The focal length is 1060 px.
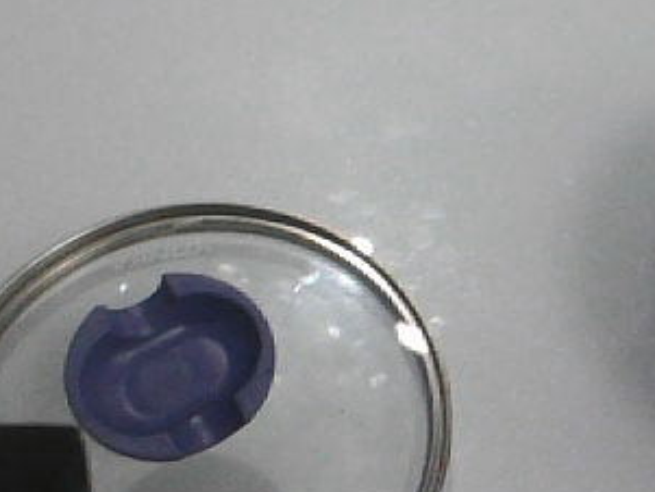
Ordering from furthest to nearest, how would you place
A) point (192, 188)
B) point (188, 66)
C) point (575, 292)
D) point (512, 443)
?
point (188, 66)
point (192, 188)
point (575, 292)
point (512, 443)

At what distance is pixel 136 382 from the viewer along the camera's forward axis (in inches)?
12.80

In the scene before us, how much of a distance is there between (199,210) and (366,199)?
64 millimetres

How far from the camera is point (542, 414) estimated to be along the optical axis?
36.6cm

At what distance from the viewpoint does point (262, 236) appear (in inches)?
16.09

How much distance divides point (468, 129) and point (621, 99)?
0.066m

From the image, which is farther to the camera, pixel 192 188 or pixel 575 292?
pixel 192 188

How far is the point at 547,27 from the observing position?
0.456 m

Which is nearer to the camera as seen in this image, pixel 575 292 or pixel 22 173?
pixel 575 292

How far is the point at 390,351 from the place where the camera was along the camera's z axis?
15.00 inches

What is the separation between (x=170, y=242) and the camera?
41.1 cm

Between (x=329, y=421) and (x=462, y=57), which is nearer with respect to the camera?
(x=329, y=421)

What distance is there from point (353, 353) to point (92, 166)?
13.1 centimetres

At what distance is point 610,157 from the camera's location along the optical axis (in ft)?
1.376

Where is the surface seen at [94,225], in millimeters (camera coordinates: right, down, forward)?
(-86, -8, 410)

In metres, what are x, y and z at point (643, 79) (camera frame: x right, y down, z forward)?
(0.132, -0.070, 0.439)

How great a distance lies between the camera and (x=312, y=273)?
40.0 cm

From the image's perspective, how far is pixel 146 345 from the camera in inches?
13.06

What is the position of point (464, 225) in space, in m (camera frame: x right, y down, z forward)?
(0.053, -0.008, 0.408)

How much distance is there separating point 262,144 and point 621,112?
147 millimetres

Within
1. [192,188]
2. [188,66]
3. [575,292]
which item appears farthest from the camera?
[188,66]

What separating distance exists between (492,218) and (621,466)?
0.352 feet

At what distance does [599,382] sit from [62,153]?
22.6 cm
